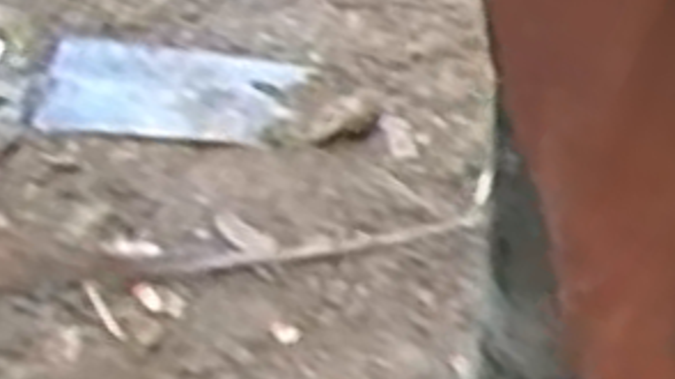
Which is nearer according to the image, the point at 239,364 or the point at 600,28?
the point at 600,28

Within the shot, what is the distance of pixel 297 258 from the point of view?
92.4cm

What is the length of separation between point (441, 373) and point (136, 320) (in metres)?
0.17

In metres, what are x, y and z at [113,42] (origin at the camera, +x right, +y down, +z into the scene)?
(-0.151, -0.099, 1.064)

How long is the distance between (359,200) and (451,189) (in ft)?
0.19

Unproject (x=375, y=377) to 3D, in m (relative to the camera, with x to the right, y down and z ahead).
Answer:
(0.021, 0.104, 0.871)

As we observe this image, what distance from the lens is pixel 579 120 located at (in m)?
0.41

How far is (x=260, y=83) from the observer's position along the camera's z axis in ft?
3.41

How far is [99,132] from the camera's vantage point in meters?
1.00

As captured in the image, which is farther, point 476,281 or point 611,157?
point 476,281

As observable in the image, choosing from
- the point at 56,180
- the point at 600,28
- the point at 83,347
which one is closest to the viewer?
the point at 600,28

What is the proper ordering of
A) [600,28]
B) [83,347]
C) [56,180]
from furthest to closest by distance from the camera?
[56,180]
[83,347]
[600,28]

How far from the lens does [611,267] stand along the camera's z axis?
433 millimetres

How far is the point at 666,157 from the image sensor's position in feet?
1.34

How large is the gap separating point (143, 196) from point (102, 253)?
0.189 feet

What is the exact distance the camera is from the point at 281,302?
90.5 cm

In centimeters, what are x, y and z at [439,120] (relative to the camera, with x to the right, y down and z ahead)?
(6.7, -4.5, 102.3)

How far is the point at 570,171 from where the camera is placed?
0.43m

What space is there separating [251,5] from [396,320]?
307 millimetres

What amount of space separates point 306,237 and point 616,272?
511 mm

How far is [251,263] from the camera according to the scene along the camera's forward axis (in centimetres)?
92.1

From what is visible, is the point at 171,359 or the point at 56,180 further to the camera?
the point at 56,180

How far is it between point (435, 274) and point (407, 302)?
2.6 centimetres
